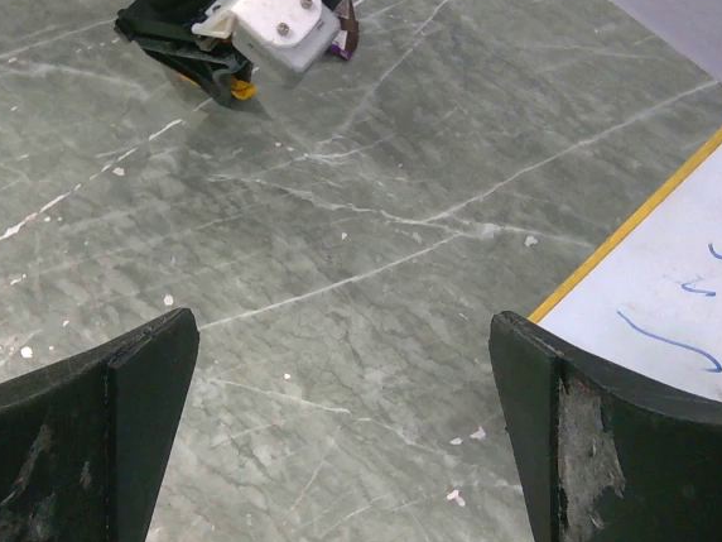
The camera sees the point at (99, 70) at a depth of 40.2 cm.
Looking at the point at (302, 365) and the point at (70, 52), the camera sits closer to the point at (302, 365).
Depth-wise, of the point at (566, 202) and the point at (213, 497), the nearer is the point at (213, 497).
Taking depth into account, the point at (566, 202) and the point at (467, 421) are 18.7 cm apart.
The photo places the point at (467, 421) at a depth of 32.9 cm.
